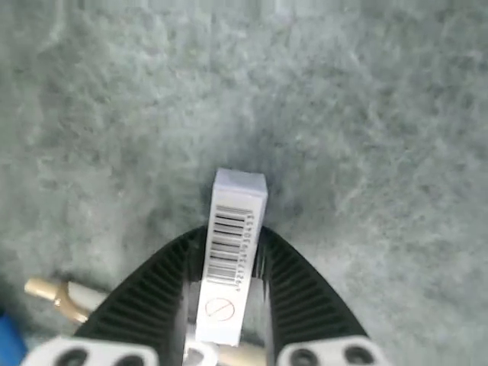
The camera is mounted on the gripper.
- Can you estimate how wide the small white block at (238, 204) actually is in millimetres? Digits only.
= 16
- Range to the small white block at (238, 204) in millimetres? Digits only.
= 102
